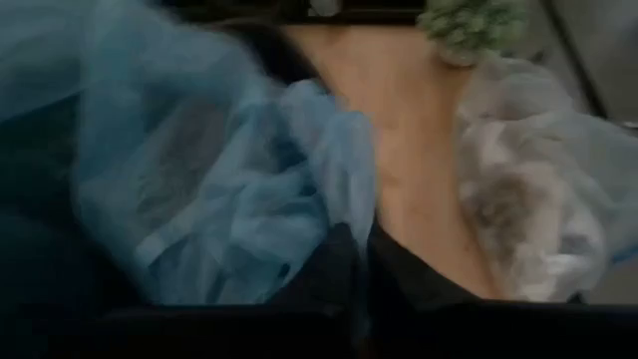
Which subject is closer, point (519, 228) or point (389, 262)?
point (389, 262)

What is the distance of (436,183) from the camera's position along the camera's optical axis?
17.09 inches

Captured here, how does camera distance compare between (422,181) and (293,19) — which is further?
(293,19)

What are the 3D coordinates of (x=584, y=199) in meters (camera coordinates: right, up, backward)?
(0.286, -0.022, -0.348)

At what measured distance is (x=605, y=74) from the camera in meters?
1.71

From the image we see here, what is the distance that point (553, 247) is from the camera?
33.2cm

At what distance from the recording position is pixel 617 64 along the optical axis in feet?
5.72

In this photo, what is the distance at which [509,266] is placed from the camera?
1.149 ft

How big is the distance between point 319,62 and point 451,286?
0.55 m

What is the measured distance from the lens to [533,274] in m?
0.34

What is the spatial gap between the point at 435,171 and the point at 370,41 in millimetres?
290

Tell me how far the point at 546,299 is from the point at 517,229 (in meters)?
0.08

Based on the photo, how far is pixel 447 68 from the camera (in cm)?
54.3

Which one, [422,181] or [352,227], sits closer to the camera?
[352,227]

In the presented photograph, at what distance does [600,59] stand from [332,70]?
2020mm

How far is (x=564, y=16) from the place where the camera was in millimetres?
1978

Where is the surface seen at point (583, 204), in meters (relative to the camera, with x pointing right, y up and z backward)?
(0.285, -0.027, -0.347)

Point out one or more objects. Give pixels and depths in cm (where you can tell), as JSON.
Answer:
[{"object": "light-blue bag", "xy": [334, 189]}, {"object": "small pot", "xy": [464, 24], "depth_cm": 44.7}, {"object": "grey-white crinkly bag", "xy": [527, 199], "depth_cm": 34.4}]
